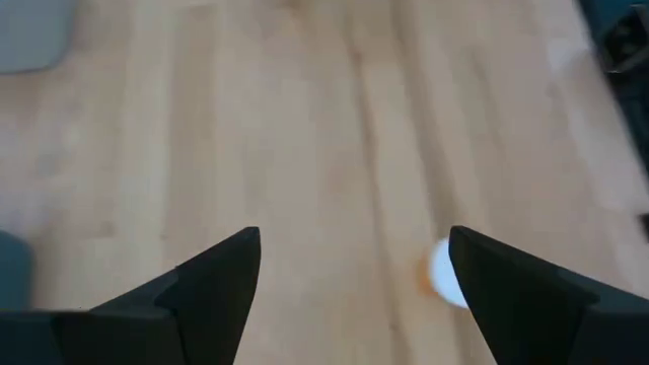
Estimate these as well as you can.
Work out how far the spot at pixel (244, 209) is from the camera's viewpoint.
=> Approximately 29.2cm.
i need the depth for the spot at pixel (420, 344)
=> Approximately 25.2cm.
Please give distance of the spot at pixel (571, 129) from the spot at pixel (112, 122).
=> Approximately 43.5cm.
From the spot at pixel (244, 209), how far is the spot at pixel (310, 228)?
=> Approximately 6.2cm.
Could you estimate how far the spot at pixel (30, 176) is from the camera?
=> Approximately 31.6cm.
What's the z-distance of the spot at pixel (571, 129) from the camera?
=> Approximately 28.9cm.
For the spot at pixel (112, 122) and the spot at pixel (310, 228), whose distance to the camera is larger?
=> The spot at pixel (112, 122).
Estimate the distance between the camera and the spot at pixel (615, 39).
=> Approximately 30.3cm.
